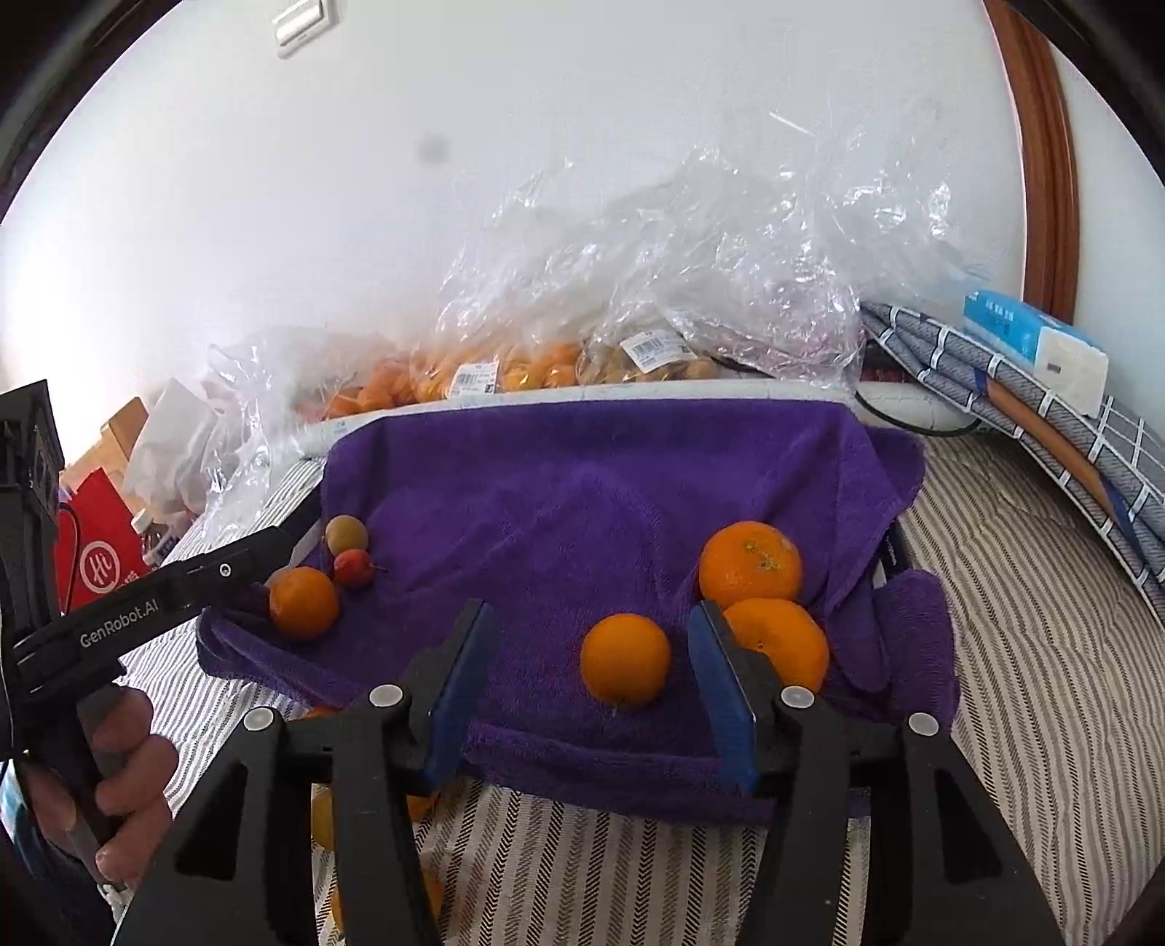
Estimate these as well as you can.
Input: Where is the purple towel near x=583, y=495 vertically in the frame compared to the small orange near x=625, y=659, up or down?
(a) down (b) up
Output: (b)
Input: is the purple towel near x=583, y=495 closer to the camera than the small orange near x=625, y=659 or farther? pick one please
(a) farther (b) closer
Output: (a)
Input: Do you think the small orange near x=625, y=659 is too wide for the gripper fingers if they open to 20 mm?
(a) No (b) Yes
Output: (b)
